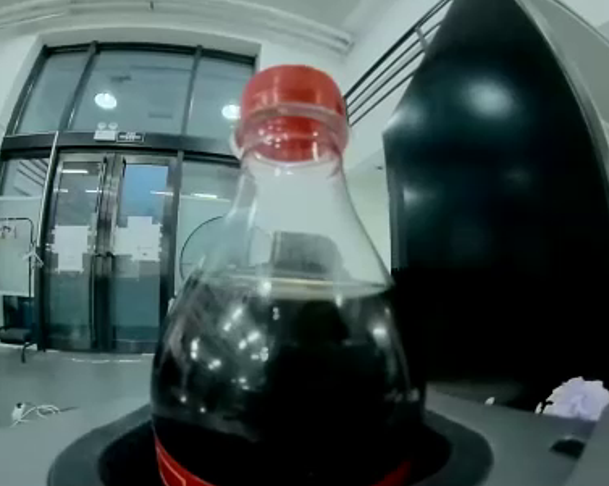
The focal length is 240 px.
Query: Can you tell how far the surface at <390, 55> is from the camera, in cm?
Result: 263.2
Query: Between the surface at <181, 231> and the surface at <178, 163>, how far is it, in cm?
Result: 89.1
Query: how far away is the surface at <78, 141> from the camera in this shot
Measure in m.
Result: 2.210
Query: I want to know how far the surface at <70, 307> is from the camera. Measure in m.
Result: 2.014
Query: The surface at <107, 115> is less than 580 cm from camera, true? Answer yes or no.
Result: yes
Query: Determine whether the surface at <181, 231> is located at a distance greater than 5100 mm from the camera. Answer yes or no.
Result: no
